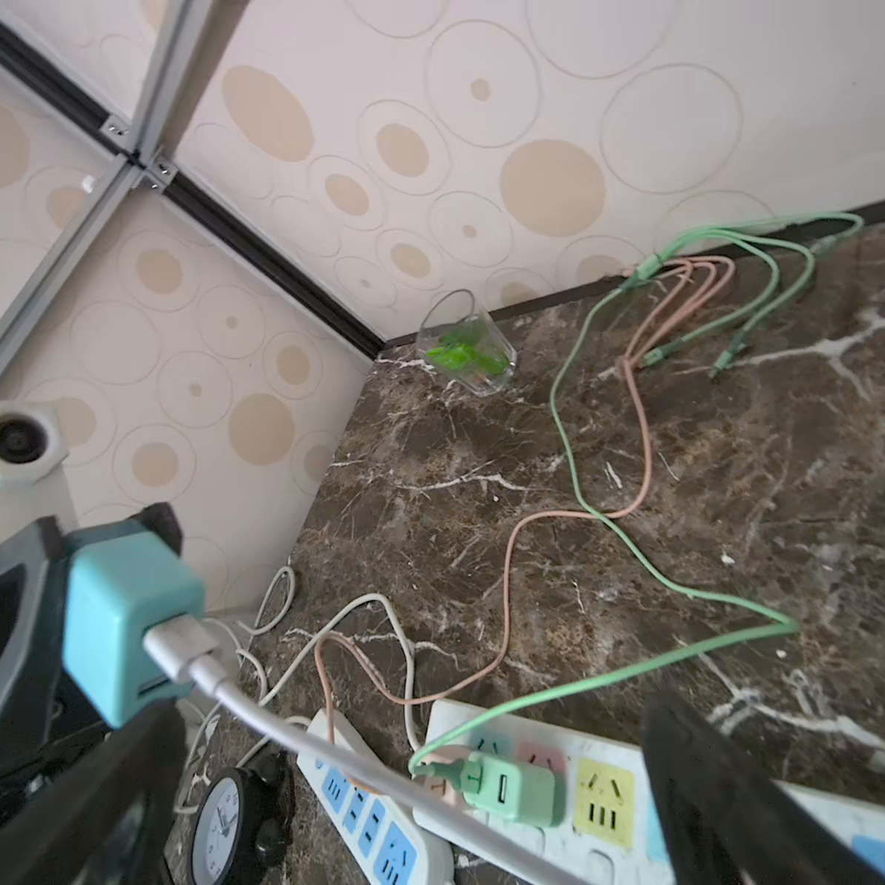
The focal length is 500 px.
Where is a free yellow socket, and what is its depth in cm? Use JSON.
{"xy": [603, 809], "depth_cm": 27.7}
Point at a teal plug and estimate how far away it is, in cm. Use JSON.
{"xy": [505, 788], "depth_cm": 27.4}
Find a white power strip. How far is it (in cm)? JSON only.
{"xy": [402, 855], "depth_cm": 35.0}
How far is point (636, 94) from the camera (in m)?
0.39
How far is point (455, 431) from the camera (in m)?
0.58
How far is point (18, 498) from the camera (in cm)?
21.8
